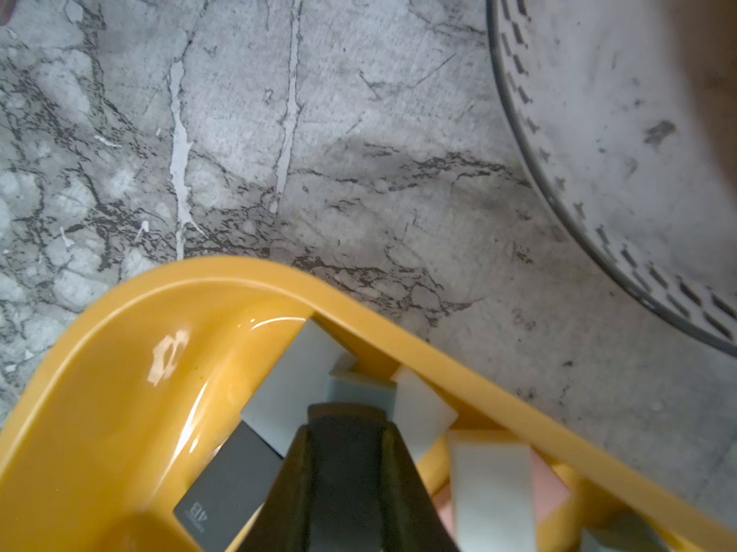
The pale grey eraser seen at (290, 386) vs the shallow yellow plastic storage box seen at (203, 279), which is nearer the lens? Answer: The shallow yellow plastic storage box
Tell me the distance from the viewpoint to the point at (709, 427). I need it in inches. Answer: 5.1 in
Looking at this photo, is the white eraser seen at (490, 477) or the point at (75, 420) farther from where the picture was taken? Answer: The white eraser seen at (490, 477)
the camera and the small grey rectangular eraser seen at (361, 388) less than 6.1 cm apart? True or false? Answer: False
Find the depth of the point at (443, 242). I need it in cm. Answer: 13.5 cm
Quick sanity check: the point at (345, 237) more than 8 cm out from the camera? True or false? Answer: True
